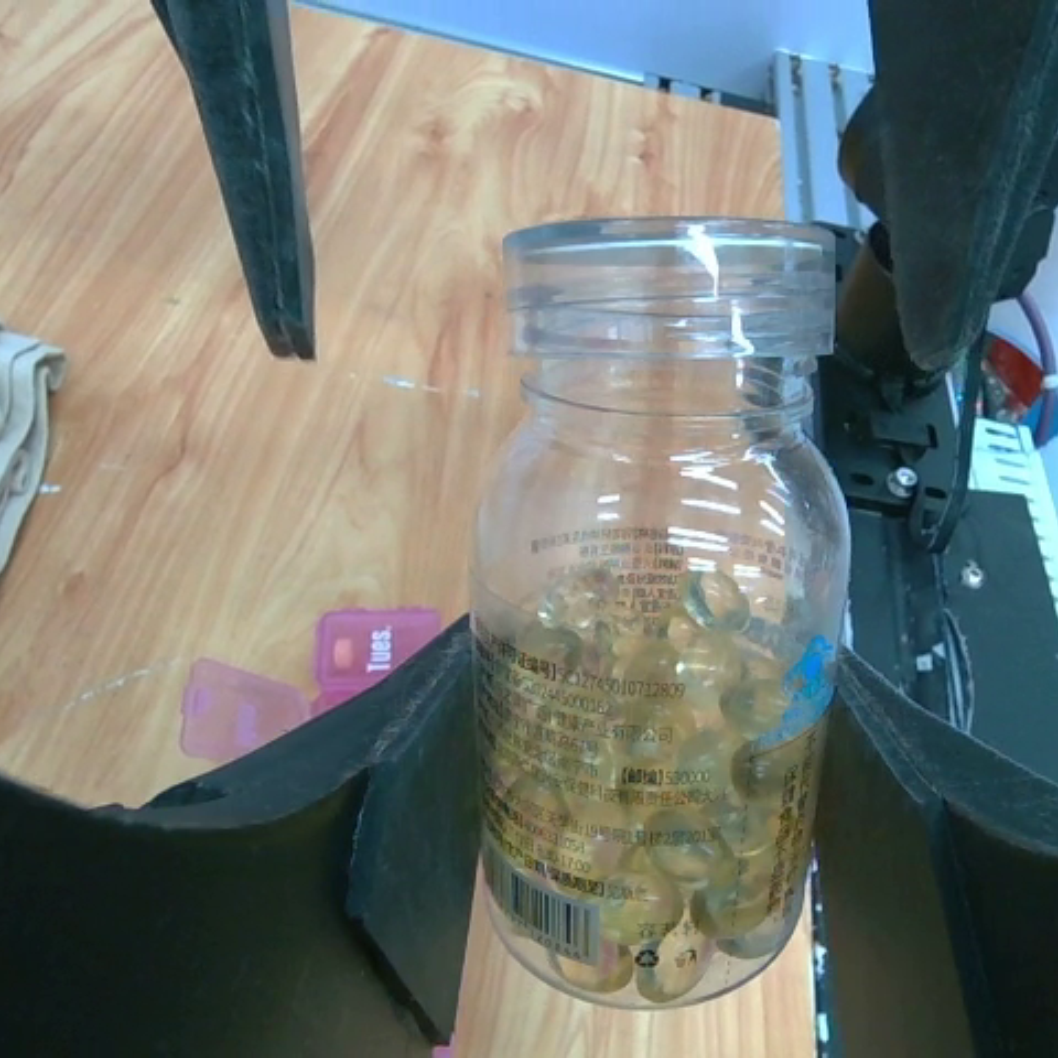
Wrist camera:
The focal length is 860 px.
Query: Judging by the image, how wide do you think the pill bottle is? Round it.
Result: approx. 2 in
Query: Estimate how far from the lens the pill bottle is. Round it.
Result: approx. 4 in
